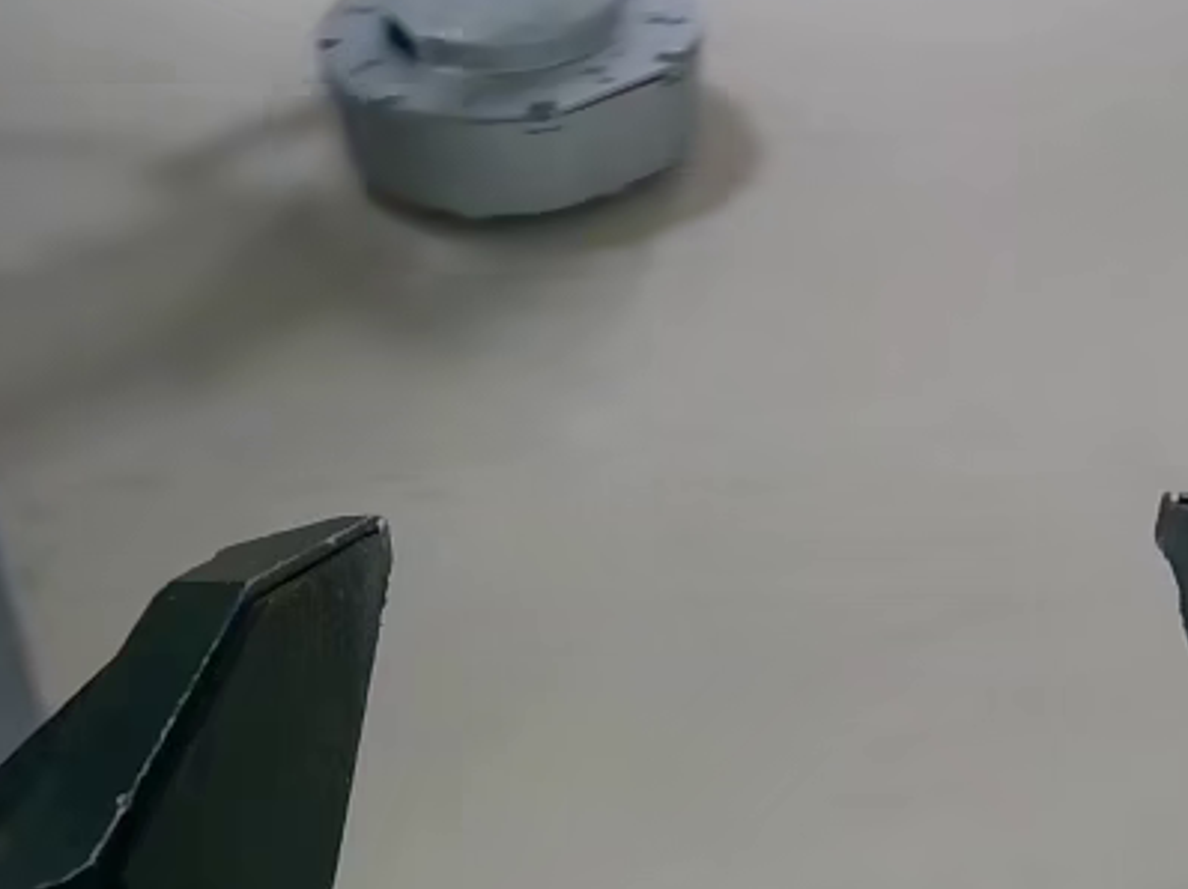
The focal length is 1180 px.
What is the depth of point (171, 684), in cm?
6.8
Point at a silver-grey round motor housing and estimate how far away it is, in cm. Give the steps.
Position in the image: (511, 76)
Edge pixels: (339, 102), (700, 50)
Size in pixels = sqrt((700 - 339)^2 + (102 - 50)^2) = 365 px
True size: about 8.9 cm
Distance from the camera = focal length * true size / size in pixels = 1180 * 8.9 / 365 = 28.8 cm
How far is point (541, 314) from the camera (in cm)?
26.4
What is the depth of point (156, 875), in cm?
6.1
